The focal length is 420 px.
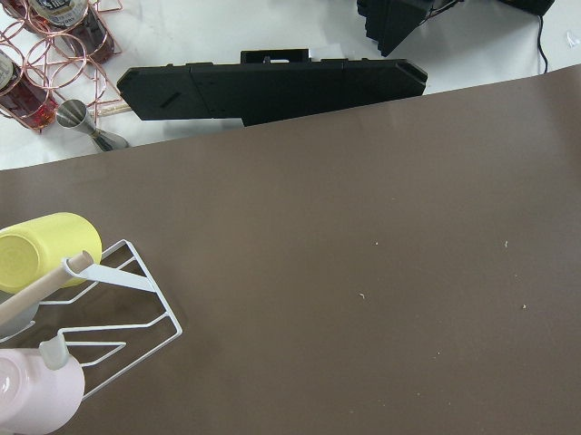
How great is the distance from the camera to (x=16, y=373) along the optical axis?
328 millimetres

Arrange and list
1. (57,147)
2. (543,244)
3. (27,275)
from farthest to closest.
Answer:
1. (57,147)
2. (543,244)
3. (27,275)

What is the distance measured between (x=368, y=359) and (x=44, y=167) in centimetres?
46.5

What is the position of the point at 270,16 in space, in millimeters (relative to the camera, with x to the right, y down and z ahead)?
(-33, -337, 699)

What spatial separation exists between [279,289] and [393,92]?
291 mm

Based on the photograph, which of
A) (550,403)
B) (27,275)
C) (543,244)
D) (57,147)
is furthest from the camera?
(57,147)

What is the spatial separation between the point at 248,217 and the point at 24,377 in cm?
27.1

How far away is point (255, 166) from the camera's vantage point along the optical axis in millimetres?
526

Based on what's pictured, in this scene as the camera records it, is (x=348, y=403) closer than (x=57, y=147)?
Yes

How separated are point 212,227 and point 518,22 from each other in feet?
1.924

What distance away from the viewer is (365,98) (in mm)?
560

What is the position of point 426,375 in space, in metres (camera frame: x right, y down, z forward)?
(0.146, 0.169, 0.456)

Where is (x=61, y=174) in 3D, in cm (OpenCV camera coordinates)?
(-29.3, -5.8, 53.9)

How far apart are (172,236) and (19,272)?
18.4cm

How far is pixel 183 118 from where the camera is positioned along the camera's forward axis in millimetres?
621

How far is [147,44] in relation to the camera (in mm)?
700

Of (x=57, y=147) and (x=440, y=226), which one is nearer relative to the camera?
(x=440, y=226)

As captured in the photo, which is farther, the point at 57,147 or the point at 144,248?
the point at 57,147

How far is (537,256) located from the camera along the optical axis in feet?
1.574

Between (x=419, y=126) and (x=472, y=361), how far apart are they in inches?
11.07

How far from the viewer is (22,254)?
0.346 m

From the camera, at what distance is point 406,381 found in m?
0.456

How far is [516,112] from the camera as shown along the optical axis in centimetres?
52.3
